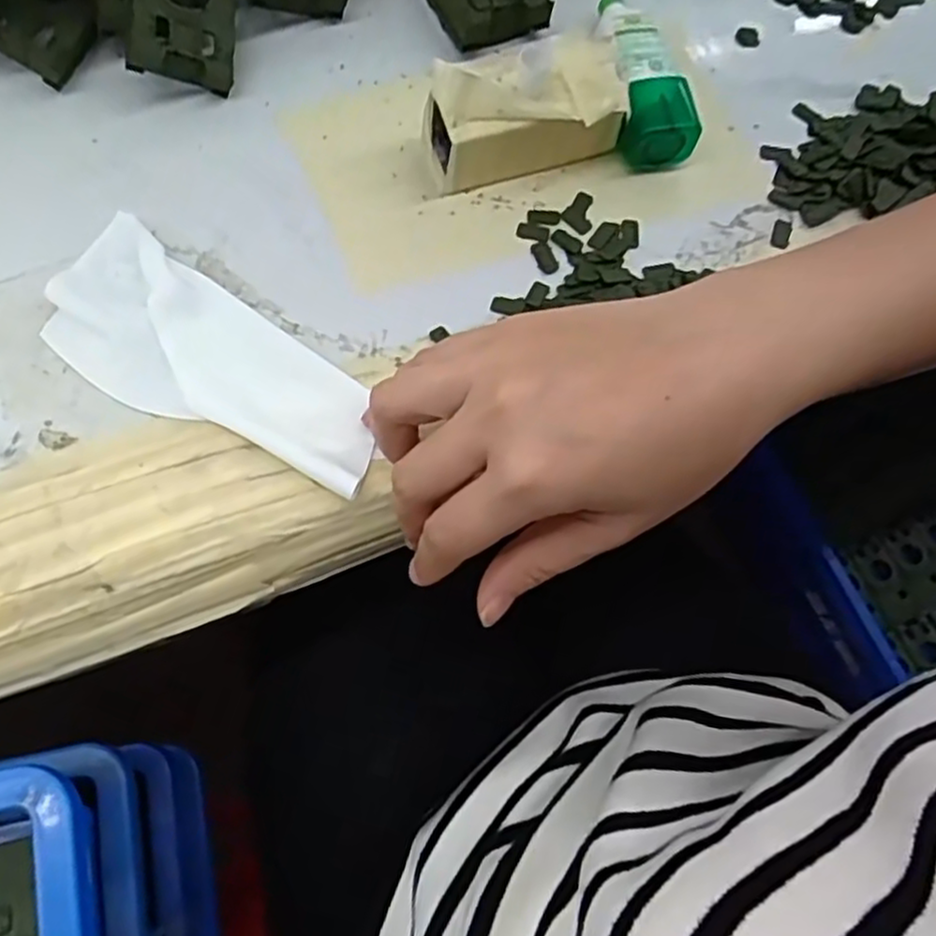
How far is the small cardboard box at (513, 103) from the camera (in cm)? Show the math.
Edge pixels: (423, 132), (626, 87)
True size ~ 8.9 cm
Apparent size = sqrt((626 - 423)**2 + (132 - 87)**2) = 208 px
Focal length ~ 740 px
Depth = focal length * true size / apparent size = 740 * 8.9 / 208 = 31.7 cm
